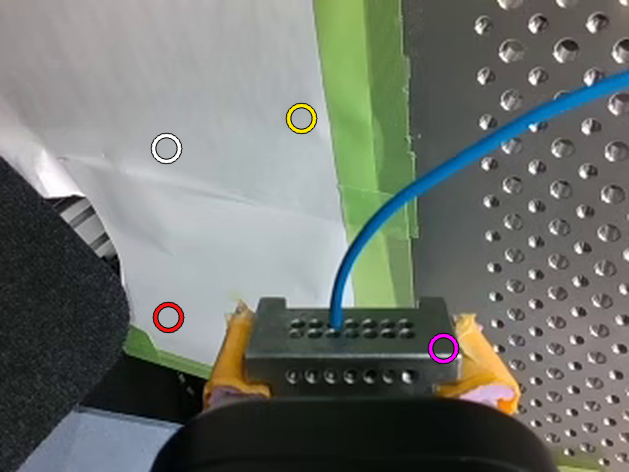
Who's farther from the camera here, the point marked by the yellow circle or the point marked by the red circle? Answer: The point marked by the red circle is the more distant one.
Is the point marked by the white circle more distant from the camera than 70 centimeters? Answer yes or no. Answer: No
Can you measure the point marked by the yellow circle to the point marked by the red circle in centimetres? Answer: I get 28.4 centimeters.
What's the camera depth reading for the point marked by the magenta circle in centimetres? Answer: Estimated at 10.9 centimeters.
